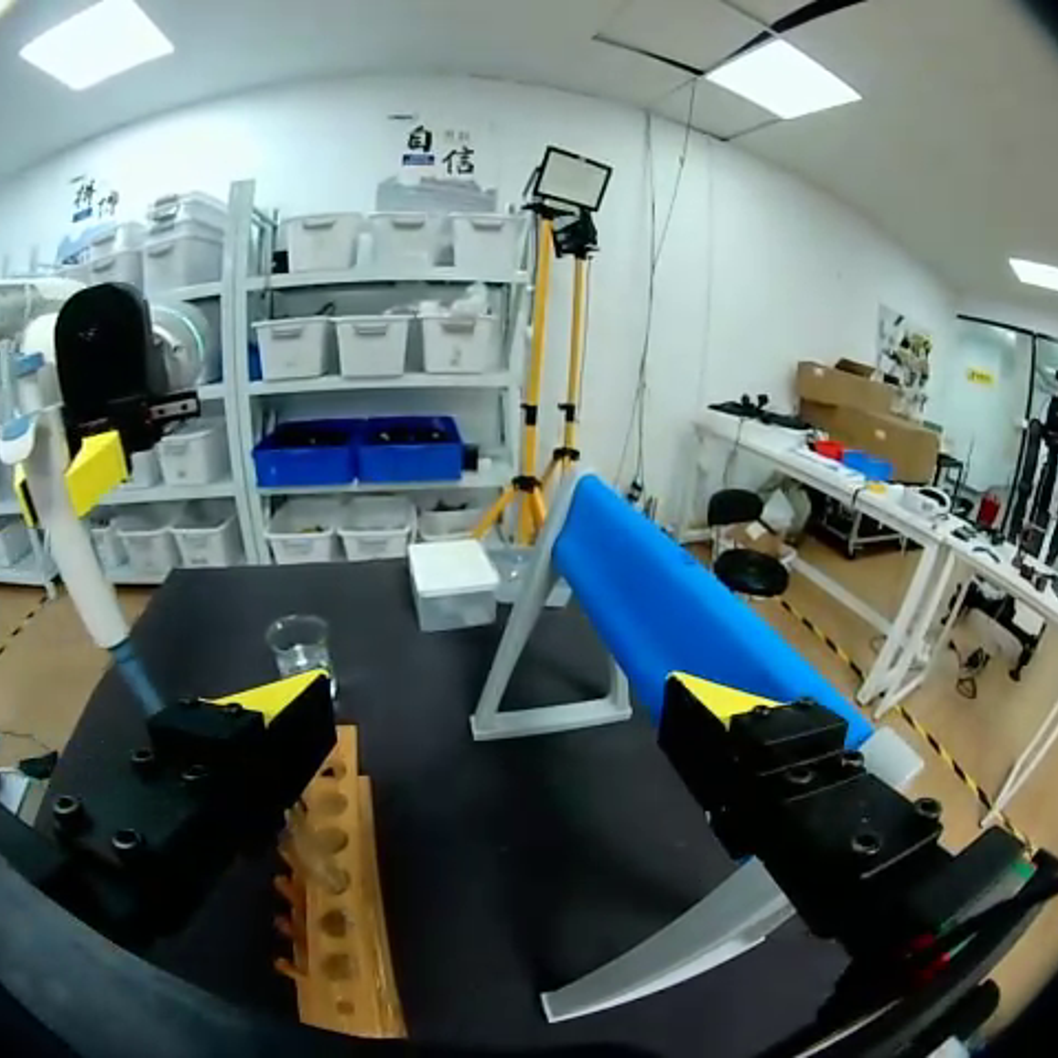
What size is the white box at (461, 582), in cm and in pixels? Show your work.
Real span: about 10.6 cm
Endpoints: (414, 589), (497, 578)
Span in pixels = sqrt((497 - 414)^2 + (589 - 578)^2) = 84 px
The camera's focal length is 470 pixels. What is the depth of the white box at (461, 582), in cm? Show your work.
Depth = focal length * real span / span in pixels = 470 * 10.6 / 84 = 59.3 cm
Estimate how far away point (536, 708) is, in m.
0.443
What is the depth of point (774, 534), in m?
2.008
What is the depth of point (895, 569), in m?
2.278
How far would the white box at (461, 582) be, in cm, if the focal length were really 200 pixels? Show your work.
Depth = focal length * real span / span in pixels = 200 * 10.6 / 84 = 25.2 cm
